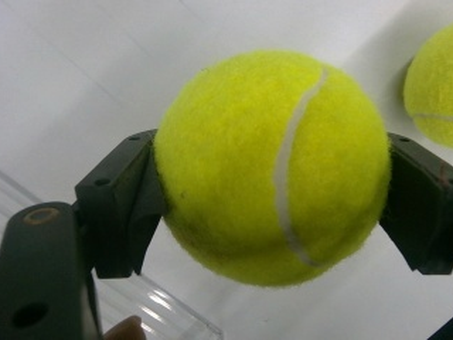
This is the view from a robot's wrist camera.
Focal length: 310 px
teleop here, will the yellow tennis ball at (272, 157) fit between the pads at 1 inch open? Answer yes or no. No
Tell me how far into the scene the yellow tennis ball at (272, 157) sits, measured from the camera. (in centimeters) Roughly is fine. Around 8 centimeters.
